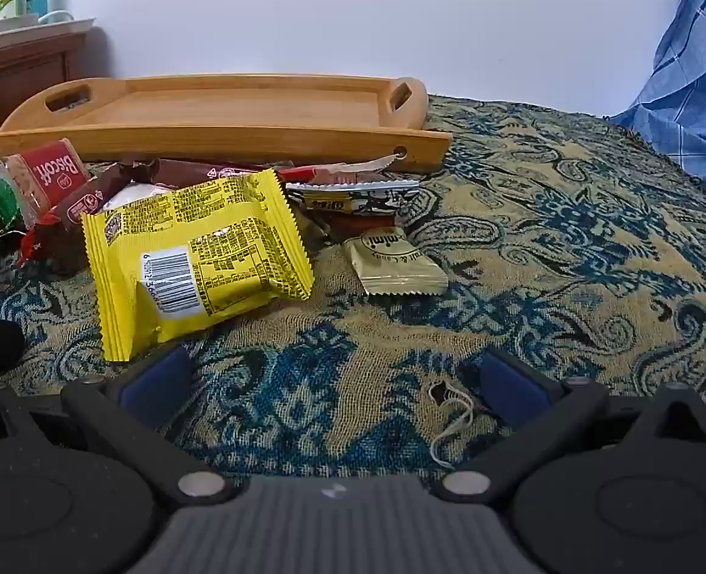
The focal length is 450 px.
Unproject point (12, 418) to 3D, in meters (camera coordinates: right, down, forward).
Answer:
(-0.060, 0.025, 0.062)

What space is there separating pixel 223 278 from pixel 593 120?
0.625 metres

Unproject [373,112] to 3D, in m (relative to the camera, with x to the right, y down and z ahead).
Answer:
(0.020, -0.160, 0.397)

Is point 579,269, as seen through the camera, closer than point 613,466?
No

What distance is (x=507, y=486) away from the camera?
59mm

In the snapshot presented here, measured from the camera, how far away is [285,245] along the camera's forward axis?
170 mm

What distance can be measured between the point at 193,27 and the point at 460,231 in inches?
25.40

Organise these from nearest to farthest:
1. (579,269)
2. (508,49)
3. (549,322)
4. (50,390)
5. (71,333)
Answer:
1. (50,390)
2. (71,333)
3. (549,322)
4. (579,269)
5. (508,49)

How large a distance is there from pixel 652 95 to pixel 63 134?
2.730ft

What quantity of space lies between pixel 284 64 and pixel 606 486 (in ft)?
2.407

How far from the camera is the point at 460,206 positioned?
24.8cm

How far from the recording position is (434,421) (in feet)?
0.457

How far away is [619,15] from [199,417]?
827 millimetres

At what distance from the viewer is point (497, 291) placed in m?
0.189

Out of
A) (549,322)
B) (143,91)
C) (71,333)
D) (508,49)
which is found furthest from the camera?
(508,49)

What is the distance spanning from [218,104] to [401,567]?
437mm

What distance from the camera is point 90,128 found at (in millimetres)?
266

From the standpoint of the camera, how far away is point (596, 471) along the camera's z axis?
56mm

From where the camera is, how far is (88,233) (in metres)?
0.169

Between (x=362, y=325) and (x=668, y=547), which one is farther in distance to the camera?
(x=362, y=325)

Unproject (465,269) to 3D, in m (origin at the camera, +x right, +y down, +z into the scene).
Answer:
(0.051, -0.008, 0.200)

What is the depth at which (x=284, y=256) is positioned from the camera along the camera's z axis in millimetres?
169

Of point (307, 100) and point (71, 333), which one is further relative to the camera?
point (307, 100)
